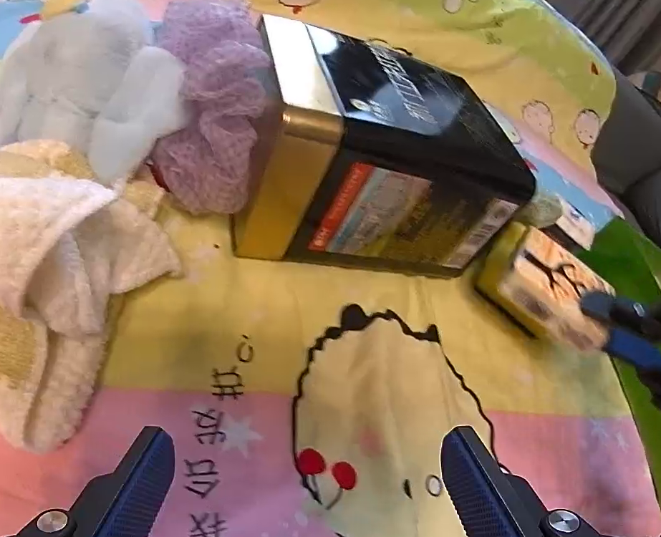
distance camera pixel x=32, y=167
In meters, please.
0.151 meters or so.
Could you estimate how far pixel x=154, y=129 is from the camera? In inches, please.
The depth is 7.1 inches.
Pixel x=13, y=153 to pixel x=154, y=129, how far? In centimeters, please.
About 6.6 centimeters.
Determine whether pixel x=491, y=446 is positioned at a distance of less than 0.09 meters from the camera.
no
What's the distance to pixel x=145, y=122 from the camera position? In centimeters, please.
The camera is 17.9 centimeters from pixel x=145, y=122.
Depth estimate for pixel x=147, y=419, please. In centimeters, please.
Somewhere near 15.3 centimeters.
